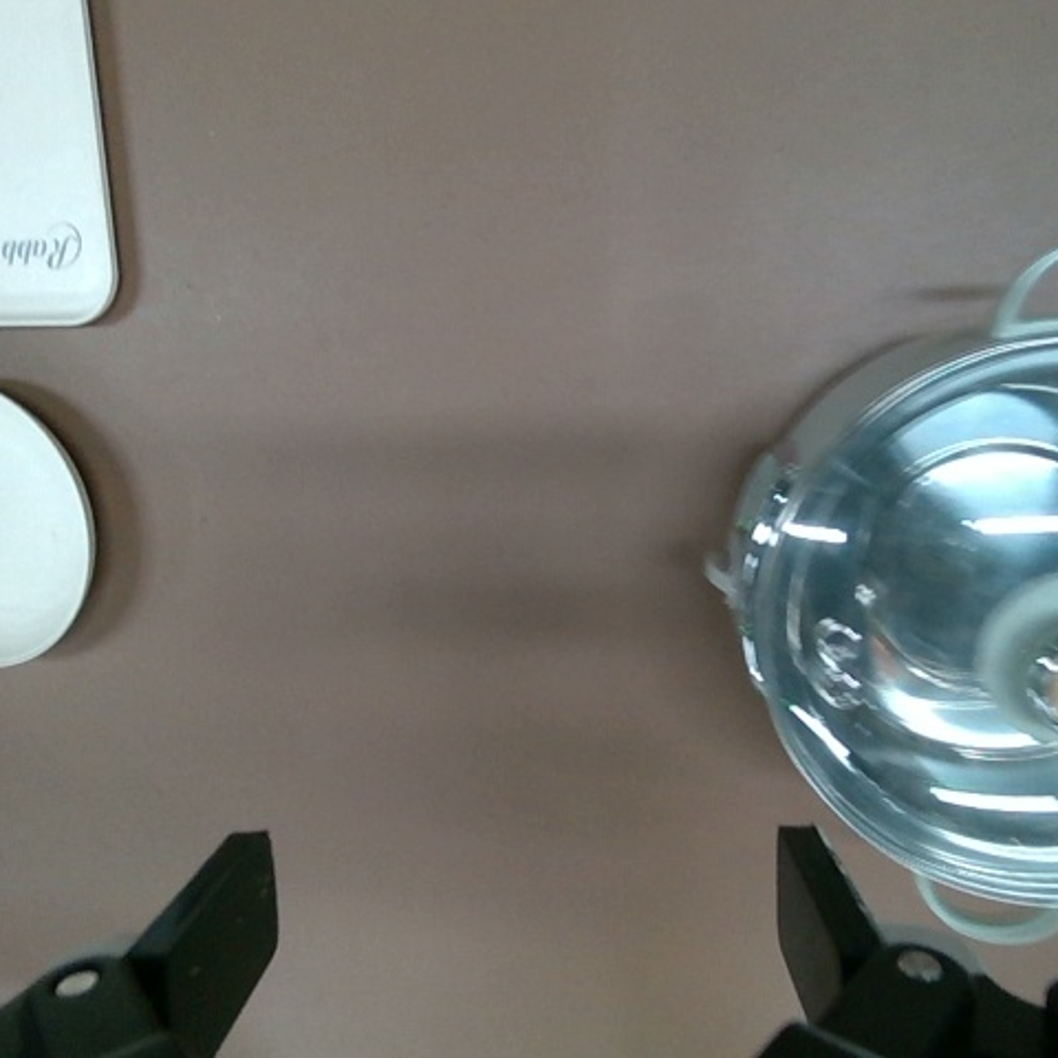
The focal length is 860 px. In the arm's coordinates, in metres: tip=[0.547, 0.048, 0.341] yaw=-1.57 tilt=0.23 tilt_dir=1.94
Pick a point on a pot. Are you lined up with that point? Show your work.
Pot: pixel (962, 682)
Spot straight below the gripper: (687, 518)
Offset right in the picture ≈ 0.140 m
Offset up in the picture ≈ -0.063 m
Picture right, in the arm's axes = (cos(yaw), sin(yaw)) = (cos(-1.57), sin(-1.57)) = (0.001, -1.000)
Picture up, in the arm's axes = (-sin(yaw), cos(yaw)) = (1.000, 0.001)
Move = offset right × picture right + offset up × picture up = 0.140 × (0.001, -1.000) + (-0.063) × (1.000, 0.001) = (-0.063, -0.140) m
Target = tip + move = (0.547, 0.048) + (-0.063, -0.140) = (0.484, -0.092) m
Length of the move = √((-0.063)² + (-0.140)²) = 0.154 m
Lined up (within 0.02 m)? 0.154 ≥ 0.02, so no
